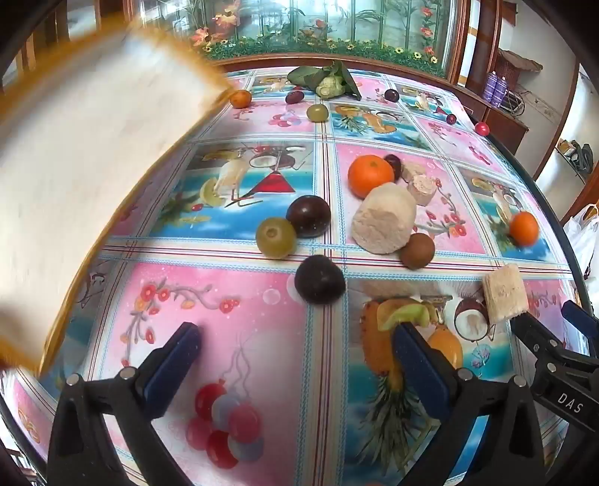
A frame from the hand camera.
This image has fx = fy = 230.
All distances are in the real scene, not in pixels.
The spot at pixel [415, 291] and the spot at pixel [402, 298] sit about 0.011 m from each other.
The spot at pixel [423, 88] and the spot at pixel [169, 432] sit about 0.638 m from each other.
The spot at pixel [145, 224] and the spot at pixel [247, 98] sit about 0.241 m from each other.
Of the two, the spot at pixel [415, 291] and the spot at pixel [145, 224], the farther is the spot at pixel [145, 224].
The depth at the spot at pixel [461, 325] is 0.110 m.
